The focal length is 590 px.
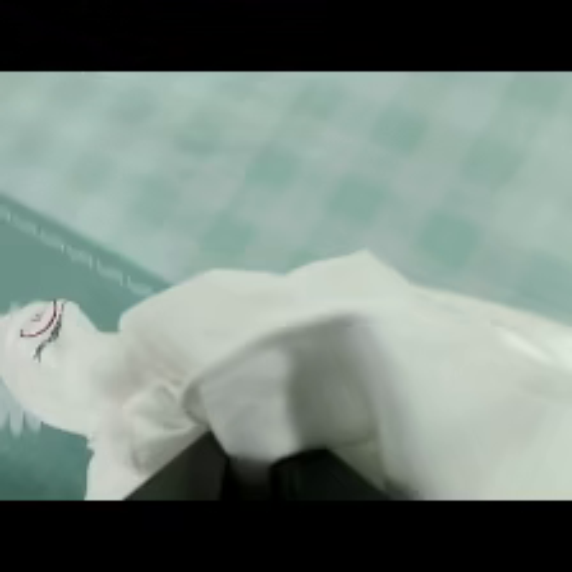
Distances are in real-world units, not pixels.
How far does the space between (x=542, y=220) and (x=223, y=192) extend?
0.246 meters

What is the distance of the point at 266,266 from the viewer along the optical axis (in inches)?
18.28

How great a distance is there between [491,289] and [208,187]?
24.2 centimetres

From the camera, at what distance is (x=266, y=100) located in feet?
1.686

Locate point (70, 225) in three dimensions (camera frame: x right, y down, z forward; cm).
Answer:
(-16.1, -8.4, 53.0)

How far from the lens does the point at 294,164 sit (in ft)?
1.595

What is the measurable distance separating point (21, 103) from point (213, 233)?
0.877 feet

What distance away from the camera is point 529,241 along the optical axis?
0.415 metres

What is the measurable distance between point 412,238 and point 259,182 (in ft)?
0.447

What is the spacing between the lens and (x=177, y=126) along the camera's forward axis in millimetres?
531

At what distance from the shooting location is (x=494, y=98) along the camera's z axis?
45.9 centimetres

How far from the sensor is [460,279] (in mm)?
419

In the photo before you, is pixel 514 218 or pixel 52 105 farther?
pixel 52 105

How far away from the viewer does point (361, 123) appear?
1.581ft

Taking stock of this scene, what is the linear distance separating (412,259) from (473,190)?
7.0cm

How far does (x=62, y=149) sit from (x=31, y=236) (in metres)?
0.091

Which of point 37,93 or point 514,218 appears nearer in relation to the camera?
point 514,218

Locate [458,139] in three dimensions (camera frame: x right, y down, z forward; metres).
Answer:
(0.163, -0.140, 0.455)

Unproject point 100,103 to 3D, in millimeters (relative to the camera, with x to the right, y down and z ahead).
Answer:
(-141, -207, 563)

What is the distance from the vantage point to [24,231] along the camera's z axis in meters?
0.536
